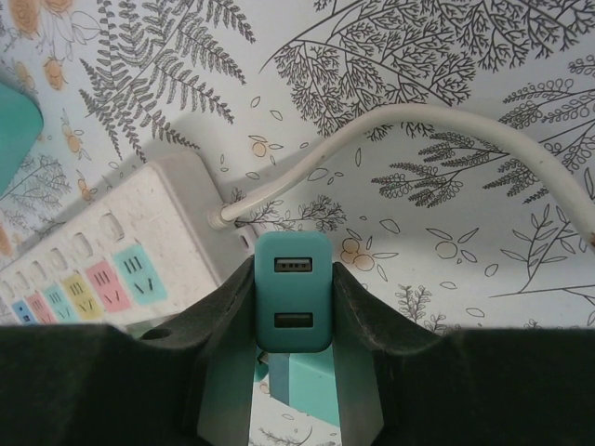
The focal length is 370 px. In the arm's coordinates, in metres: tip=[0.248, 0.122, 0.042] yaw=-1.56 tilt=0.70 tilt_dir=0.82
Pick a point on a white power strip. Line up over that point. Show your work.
White power strip: at (93, 260)
Going straight down, the gripper lands at: (328, 241)
Gap right in the image ≈ -0.147 m
Gap up in the image ≈ -0.037 m
Image right, in the arm's axes = (cos(yaw), sin(yaw)) = (cos(-1.56), sin(-1.56)) = (0.011, -1.000)
Image up, in the arm's axes = (-sin(yaw), cos(yaw)) = (1.000, 0.011)
Move = gap right × image right + gap up × image up = -0.147 × (0.011, -1.000) + (-0.037) × (1.000, 0.011) = (-0.039, 0.147) m
Goal = tip + move = (0.248, 0.122) + (-0.039, 0.147) = (0.209, 0.269) m
Distance to move = √((-0.039)² + 0.147²) = 0.152 m
Lined up before the move (within 0.02 m)? 0.152 ≥ 0.02, so no
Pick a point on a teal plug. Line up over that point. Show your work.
Teal plug: at (293, 321)
Going straight down, the gripper lands at: (328, 241)
Gap right in the image ≈ 0.018 m (measured parallel to the ground, though from here the point appears left of the landing spot)
Gap up in the image ≈ 0.001 m
Image right, in the arm's axes = (cos(yaw), sin(yaw)) = (cos(-1.56), sin(-1.56)) = (0.011, -1.000)
Image up, in the arm's axes = (-sin(yaw), cos(yaw)) = (1.000, 0.011)
Move = gap right × image right + gap up × image up = 0.018 × (0.011, -1.000) + 0.001 × (1.000, 0.011) = (0.001, -0.018) m
Goal = tip + move = (0.248, 0.122) + (0.001, -0.018) = (0.249, 0.104) m
Distance to move = √(0.001² + (-0.018)²) = 0.018 m
Lined up before the move (within 0.02 m)? 0.018 < 0.02, so yes
